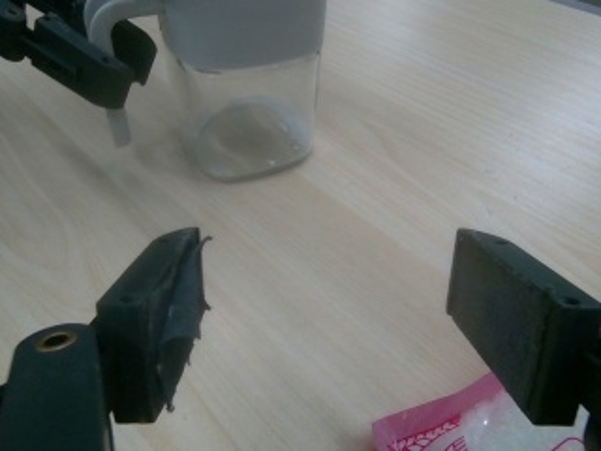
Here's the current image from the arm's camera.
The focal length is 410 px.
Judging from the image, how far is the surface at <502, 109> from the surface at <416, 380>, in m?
0.22 meters
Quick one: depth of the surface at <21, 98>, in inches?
11 inches
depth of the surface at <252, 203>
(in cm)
22 centimeters
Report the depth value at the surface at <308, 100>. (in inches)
9 inches
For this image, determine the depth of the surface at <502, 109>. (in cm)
30 centimeters
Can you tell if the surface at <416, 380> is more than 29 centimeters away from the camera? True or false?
False
